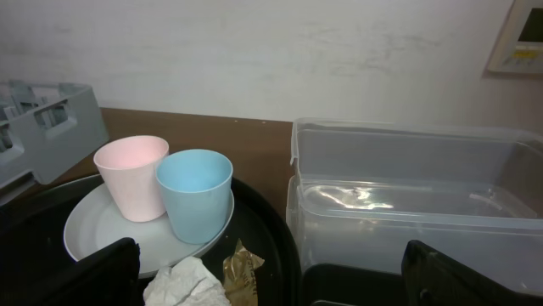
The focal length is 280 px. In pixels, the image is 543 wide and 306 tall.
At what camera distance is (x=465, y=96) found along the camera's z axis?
0.560m

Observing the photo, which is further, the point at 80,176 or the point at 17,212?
the point at 80,176

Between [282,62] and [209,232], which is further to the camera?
[282,62]

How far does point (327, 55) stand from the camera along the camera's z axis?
1.818 feet

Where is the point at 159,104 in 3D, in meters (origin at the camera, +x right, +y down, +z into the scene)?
(-0.260, -0.112, 0.656)

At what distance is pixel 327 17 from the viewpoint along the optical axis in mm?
518

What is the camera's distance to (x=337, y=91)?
1.929ft

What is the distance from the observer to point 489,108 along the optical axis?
56.6 cm

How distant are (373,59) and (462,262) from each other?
0.416 m

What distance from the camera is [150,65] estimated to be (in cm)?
60.8

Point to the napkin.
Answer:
(182, 285)

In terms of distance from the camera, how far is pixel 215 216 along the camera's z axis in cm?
29.7

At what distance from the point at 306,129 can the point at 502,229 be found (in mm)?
228

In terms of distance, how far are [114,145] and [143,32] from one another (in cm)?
35.6

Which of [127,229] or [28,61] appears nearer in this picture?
[127,229]

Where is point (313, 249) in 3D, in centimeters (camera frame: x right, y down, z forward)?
(4.1, 9.0, 25.4)

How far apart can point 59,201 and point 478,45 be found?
0.734 meters

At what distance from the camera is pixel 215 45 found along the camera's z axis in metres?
0.570
